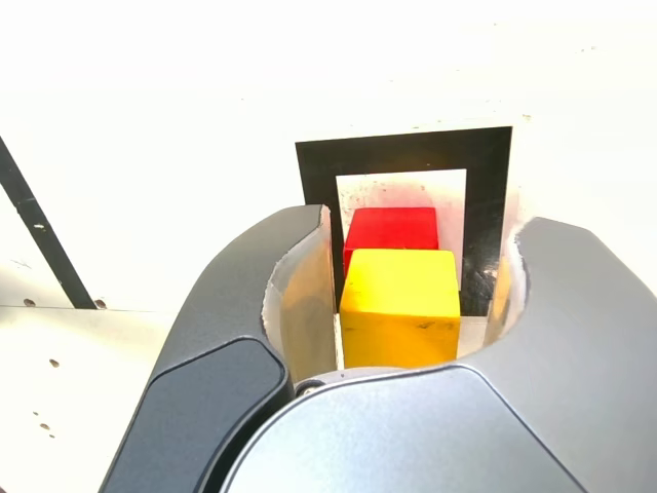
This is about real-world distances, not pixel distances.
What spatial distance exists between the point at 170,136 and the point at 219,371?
0.168 m

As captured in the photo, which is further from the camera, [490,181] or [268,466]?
[490,181]

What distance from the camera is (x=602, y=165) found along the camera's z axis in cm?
17.2

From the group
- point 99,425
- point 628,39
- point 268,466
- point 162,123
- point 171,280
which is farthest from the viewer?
point 99,425

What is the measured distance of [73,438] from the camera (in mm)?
402

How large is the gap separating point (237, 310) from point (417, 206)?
0.138 m

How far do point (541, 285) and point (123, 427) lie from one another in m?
0.408

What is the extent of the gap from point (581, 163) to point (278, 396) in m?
0.172

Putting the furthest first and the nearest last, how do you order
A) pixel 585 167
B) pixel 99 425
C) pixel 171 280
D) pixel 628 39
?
pixel 99 425, pixel 171 280, pixel 585 167, pixel 628 39

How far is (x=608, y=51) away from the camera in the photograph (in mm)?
150

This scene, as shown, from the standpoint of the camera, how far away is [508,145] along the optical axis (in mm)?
175

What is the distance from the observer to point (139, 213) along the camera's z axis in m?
0.234

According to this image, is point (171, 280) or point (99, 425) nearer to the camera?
point (171, 280)

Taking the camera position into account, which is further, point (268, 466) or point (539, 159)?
point (539, 159)

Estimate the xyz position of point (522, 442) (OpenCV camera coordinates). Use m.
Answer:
(0.025, 0.025, 0.051)

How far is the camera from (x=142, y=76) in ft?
0.626

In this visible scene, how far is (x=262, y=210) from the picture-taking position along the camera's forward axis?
0.711 ft

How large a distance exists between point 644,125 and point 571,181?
3.2cm

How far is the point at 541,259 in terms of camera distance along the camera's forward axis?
0.081m

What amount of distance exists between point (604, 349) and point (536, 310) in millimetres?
11

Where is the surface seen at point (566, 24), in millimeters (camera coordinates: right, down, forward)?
(90, -83, 148)

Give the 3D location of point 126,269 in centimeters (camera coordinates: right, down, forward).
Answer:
(-13.0, 1.5, 26.1)

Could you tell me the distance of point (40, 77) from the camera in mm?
201
